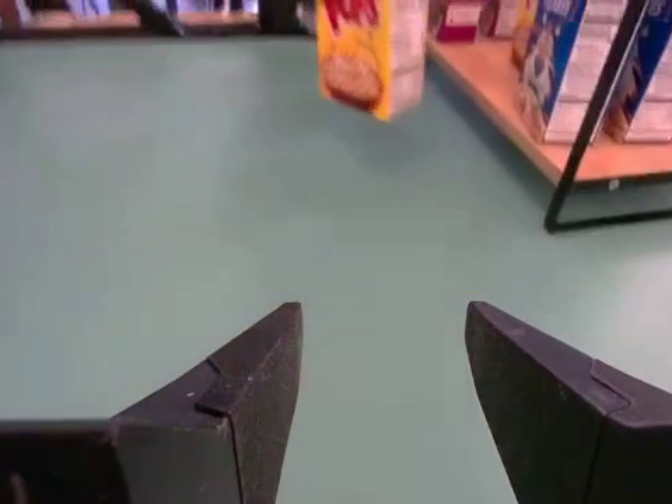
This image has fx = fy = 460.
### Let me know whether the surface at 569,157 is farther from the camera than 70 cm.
no

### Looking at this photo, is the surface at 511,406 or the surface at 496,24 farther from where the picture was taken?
the surface at 496,24

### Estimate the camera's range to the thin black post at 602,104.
25.8 cm

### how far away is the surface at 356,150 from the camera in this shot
41.5 cm

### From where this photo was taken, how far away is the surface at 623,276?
29.4 cm

